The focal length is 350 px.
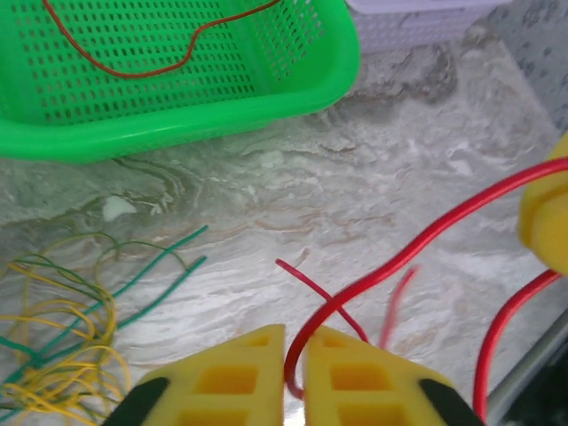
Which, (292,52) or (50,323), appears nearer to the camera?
(50,323)

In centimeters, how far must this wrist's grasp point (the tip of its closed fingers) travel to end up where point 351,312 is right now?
21.7

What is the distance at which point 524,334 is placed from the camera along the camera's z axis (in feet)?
1.192

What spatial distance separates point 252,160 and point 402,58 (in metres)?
0.251

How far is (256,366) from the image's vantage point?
0.069m

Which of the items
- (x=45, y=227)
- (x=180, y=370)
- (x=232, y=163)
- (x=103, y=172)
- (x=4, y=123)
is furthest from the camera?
(x=232, y=163)

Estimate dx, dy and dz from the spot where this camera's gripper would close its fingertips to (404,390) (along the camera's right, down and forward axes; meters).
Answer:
(0.019, -0.004, -0.033)

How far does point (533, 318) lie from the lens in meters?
0.375

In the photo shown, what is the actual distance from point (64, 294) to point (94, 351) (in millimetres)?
42

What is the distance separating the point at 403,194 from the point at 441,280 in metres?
0.093

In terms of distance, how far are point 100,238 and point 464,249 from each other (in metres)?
0.342

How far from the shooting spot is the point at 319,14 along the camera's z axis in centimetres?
26.4

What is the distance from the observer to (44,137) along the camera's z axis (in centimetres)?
15.9

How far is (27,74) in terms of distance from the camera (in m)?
0.250

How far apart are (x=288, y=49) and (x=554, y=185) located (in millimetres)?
265

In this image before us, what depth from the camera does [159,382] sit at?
63 mm

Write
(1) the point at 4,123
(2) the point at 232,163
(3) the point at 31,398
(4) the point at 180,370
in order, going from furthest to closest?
(2) the point at 232,163 > (3) the point at 31,398 > (1) the point at 4,123 > (4) the point at 180,370

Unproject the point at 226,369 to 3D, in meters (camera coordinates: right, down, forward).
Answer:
(-0.013, 0.032, 0.071)

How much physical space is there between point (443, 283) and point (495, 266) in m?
0.081

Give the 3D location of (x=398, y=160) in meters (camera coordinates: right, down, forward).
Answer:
(0.116, -0.057, 0.369)

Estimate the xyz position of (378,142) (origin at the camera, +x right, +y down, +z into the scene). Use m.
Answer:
(0.095, -0.075, 0.366)

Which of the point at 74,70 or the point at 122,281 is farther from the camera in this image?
the point at 74,70

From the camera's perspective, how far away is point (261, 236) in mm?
288

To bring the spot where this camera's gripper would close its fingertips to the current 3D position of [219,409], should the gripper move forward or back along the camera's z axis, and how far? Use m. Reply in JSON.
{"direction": "back", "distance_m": 0.034}

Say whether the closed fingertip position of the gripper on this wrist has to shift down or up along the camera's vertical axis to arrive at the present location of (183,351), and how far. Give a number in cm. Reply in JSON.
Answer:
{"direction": "down", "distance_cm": 6.1}

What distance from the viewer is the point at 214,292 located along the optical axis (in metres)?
0.261

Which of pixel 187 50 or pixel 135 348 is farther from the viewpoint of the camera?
pixel 187 50
